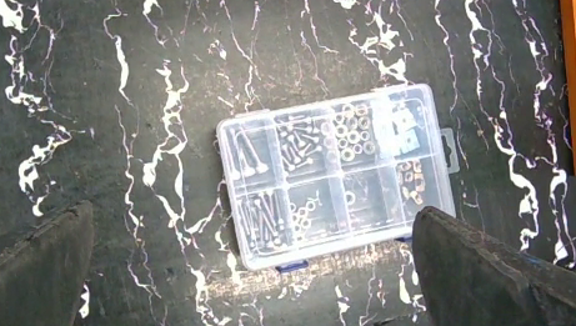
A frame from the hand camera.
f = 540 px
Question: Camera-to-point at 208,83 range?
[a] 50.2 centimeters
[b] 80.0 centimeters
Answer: [a]

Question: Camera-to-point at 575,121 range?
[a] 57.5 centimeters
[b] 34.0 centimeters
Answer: [a]

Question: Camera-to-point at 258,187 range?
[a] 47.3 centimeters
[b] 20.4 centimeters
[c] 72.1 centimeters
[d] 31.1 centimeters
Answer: [a]

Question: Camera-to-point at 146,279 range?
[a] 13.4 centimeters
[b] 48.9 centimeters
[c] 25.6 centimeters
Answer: [b]

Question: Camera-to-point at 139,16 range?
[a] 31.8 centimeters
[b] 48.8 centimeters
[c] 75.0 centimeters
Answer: [b]

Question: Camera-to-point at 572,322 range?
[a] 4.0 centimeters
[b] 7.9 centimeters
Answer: [b]

